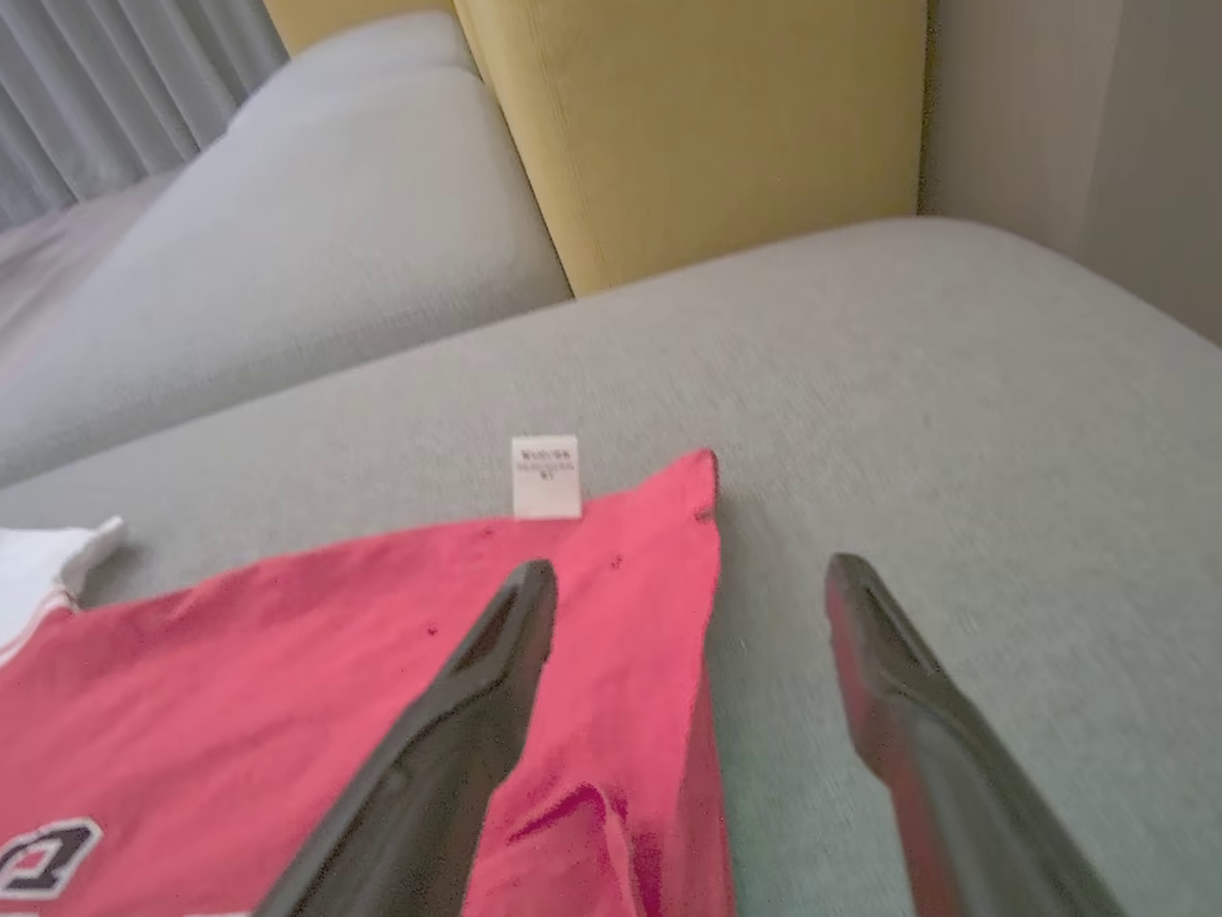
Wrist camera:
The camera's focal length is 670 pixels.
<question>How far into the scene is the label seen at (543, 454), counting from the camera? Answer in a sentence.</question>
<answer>The camera is 25.8 cm from the label seen at (543, 454).</answer>
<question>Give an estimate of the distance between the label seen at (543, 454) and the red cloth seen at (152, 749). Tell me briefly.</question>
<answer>About 16.7 cm.</answer>
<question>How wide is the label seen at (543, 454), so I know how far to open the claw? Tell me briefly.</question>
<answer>Somewhere near 2.6 cm.</answer>
